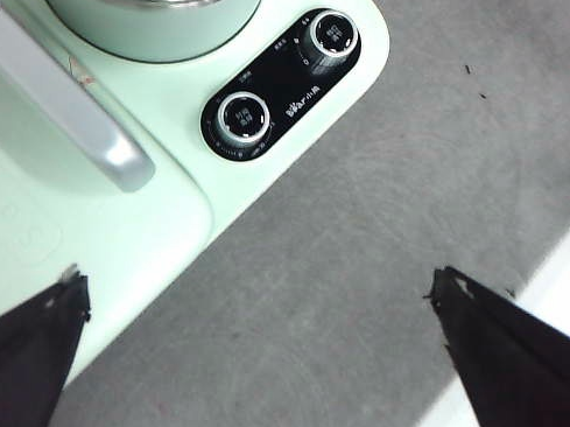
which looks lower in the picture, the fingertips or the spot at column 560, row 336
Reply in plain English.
The spot at column 560, row 336 is lower in the picture.

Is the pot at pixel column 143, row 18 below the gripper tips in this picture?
No.

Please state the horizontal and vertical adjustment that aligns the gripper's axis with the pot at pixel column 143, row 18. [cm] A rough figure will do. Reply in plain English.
Jog 6 centimetres to the left and 4 centimetres up.

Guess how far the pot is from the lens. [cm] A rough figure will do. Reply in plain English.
It's about 27 centimetres away.

